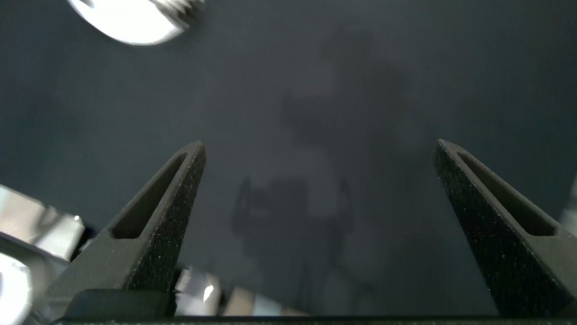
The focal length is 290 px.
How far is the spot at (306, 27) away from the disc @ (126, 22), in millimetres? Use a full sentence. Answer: The distance separating the spot at (306, 27) and the disc @ (126, 22) is roughly 195 millimetres.
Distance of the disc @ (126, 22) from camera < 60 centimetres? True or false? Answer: True.
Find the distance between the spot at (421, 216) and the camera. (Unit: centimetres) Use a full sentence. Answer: In this image, the depth of the spot at (421, 216) is roughly 32.9 centimetres.
